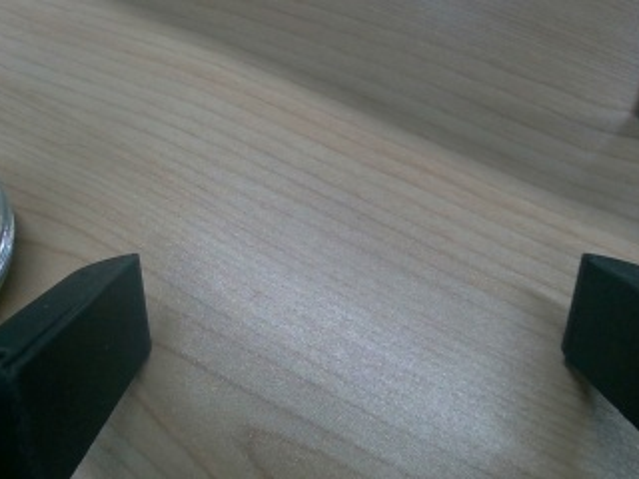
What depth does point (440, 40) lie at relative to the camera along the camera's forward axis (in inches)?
6.90

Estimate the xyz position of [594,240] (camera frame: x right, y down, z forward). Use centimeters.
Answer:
(8.4, 0.0, 13.2)

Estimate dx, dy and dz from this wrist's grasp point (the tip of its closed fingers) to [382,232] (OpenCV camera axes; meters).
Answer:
(0.011, -0.009, 0.021)

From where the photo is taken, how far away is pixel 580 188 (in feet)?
0.462

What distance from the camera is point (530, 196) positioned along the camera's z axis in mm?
140

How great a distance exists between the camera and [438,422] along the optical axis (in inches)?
4.27

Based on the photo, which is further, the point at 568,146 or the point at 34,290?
the point at 568,146

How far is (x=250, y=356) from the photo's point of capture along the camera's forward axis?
0.116 m

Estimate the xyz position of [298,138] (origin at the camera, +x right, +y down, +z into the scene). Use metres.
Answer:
(-0.007, -0.035, 0.151)

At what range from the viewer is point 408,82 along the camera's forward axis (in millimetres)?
164

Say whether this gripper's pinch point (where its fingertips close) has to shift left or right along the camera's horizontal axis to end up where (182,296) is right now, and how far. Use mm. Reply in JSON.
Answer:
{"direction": "left", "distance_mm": 47}

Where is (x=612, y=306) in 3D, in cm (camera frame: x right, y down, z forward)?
(5.4, 1.2, 8.0)

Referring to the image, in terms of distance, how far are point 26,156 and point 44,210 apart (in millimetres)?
25

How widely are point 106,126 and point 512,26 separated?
0.541 ft

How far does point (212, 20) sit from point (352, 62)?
0.207ft

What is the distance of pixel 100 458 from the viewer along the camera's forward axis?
0.087 metres

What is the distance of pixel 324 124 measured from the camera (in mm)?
154

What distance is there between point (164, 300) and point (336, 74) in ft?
0.342

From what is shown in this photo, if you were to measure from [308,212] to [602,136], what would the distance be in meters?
0.107

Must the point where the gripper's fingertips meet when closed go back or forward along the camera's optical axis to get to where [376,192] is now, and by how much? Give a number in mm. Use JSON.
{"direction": "forward", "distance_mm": 28}

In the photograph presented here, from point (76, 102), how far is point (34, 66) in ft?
0.096

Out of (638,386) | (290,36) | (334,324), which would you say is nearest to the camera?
(638,386)

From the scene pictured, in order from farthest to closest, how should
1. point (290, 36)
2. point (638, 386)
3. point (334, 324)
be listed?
1. point (290, 36)
2. point (334, 324)
3. point (638, 386)

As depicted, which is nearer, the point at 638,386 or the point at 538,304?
the point at 638,386

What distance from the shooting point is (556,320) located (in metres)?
0.120

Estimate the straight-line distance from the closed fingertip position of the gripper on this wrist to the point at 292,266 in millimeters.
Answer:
23

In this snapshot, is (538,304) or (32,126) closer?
(538,304)
